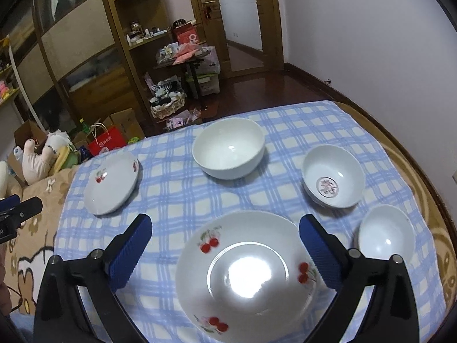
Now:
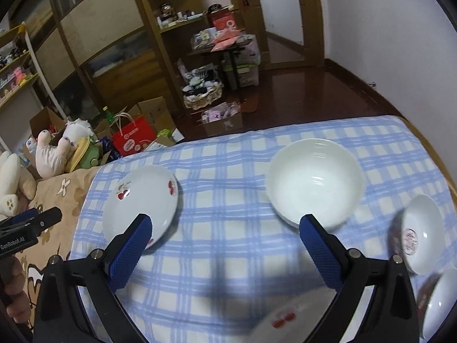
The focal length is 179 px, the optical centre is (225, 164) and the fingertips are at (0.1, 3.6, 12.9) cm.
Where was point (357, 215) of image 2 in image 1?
[271, 169]
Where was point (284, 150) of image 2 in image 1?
[208, 128]
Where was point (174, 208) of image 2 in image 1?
[135, 179]
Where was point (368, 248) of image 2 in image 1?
[281, 192]
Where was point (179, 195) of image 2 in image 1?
[140, 170]
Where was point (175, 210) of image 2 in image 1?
[136, 180]
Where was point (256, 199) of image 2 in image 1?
[191, 165]
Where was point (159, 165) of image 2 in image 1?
[127, 153]
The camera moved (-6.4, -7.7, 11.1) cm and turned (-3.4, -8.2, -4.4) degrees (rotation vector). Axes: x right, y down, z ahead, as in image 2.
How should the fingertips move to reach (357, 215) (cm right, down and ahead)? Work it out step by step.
In image 1: (271, 169)
Lens distortion: too large to triangulate
Estimated depth ≈ 20.5 cm
Right of the camera ≈ 19.7 cm
Down from the camera ≈ 7.7 cm
Offset = (right, down, depth) - fingertips = (19.7, 7.7, 20.5) - (0.1, 3.6, 12.9) = (19.6, 4.1, 7.6) cm
Between the fingers? no
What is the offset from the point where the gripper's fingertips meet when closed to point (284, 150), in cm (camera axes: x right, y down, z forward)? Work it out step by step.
In image 1: (208, 128)
Lens distortion: too large to triangulate
Estimated depth ≈ 25.0 cm
Right of the camera ≈ 8.6 cm
Down from the camera ≈ -2.1 cm
Offset = (right, down, depth) - fingertips = (8.6, -2.1, 25.0) - (0.1, 3.6, 12.9) = (8.5, -5.7, 12.1) cm
Between the fingers? no
